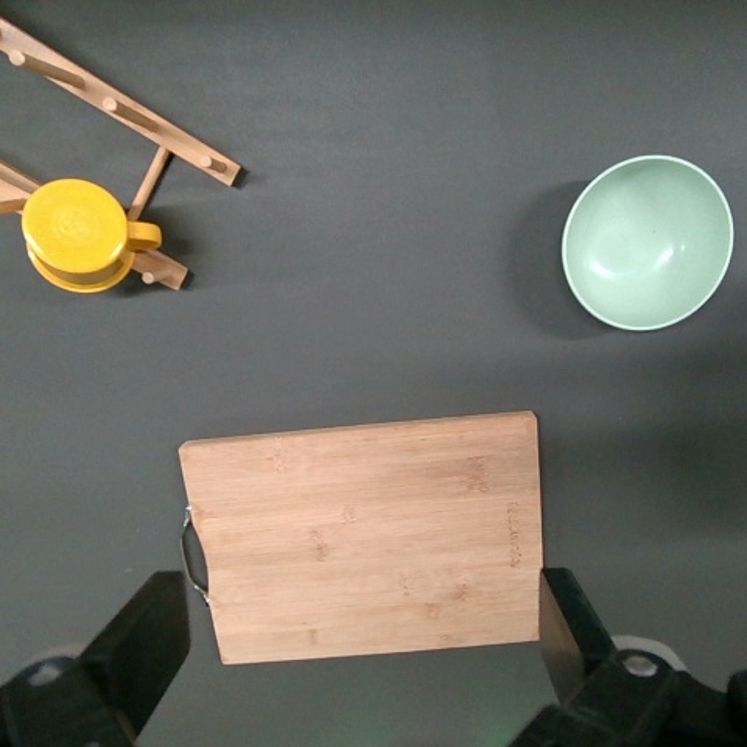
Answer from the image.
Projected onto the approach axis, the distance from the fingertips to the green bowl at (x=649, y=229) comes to 14.2 inches.
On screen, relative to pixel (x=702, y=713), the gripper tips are higher.
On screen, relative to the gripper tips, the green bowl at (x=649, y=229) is higher.
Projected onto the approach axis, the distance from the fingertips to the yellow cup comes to 10.6 inches.
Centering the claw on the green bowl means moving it 8.6 inches right and 6.3 inches up.
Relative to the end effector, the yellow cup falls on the left.
